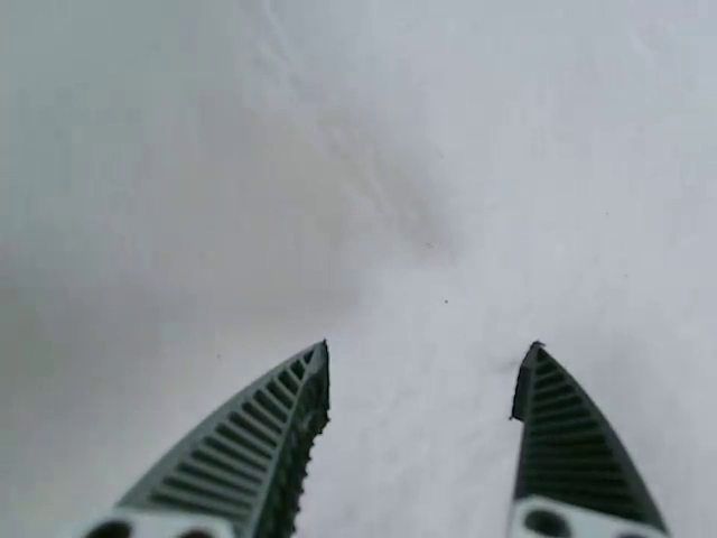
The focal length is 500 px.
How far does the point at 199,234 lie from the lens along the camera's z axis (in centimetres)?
14.1

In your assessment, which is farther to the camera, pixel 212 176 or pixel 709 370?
pixel 709 370

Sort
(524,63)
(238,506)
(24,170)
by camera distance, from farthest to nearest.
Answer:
(524,63) > (24,170) > (238,506)

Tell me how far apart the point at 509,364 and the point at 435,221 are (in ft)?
0.162

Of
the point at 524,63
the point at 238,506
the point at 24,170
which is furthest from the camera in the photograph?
the point at 524,63

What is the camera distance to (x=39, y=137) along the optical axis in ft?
0.441

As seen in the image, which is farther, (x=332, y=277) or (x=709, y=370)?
(x=709, y=370)

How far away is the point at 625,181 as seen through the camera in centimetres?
16.3

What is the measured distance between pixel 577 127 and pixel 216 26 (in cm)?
11.2

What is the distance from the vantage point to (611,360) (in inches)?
6.34

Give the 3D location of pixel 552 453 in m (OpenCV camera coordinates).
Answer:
(0.036, 0.033, 0.093)

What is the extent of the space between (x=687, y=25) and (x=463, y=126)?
8.9cm

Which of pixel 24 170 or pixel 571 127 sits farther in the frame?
pixel 571 127

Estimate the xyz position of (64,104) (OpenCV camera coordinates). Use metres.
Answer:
(-0.078, -0.044, 0.135)

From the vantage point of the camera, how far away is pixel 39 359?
0.443 ft

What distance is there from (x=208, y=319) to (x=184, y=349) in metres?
0.010

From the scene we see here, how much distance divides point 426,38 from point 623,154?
0.240ft

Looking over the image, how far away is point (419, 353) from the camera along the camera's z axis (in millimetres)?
150

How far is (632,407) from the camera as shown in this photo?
16.2cm

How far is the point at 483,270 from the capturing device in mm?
153

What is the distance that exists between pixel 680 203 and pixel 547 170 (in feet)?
0.160

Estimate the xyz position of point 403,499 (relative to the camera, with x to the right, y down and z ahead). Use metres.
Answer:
(0.013, 0.067, 0.150)

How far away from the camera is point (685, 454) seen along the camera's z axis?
0.545 ft
